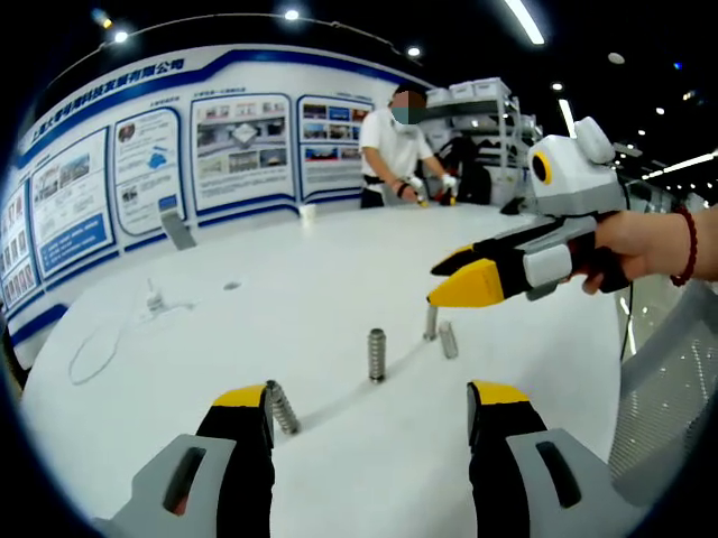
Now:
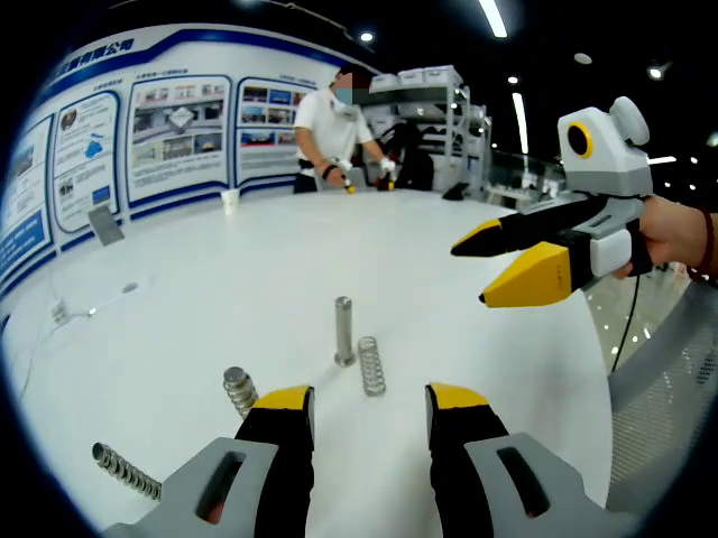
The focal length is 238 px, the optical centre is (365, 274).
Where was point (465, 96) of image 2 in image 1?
[514, 108]
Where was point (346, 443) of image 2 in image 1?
[434, 384]
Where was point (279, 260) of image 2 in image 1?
[369, 268]
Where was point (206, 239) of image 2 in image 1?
[295, 248]
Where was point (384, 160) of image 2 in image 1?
[445, 176]
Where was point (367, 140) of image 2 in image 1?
[427, 156]
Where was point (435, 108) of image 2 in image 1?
[488, 119]
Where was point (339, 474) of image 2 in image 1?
[430, 402]
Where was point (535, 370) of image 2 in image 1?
[562, 352]
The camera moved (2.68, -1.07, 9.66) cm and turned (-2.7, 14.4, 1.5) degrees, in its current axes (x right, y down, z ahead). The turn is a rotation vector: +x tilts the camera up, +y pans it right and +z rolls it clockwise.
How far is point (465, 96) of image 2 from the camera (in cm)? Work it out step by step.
In image 1: (514, 108)
Lens distortion: too large to triangulate
Depth ≈ 179.0 cm
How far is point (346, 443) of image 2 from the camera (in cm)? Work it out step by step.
In image 1: (434, 384)
Lens distortion: too large to triangulate
Depth ≈ 11.9 cm
